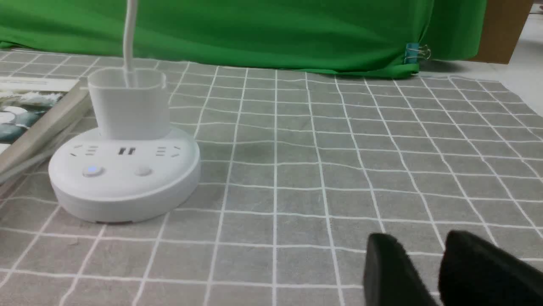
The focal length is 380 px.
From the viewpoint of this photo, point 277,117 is 513 millimetres away.
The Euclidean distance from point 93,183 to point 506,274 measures 312 millimetres.
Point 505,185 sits 421 millimetres from the camera.
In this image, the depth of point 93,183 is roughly 327 millimetres.
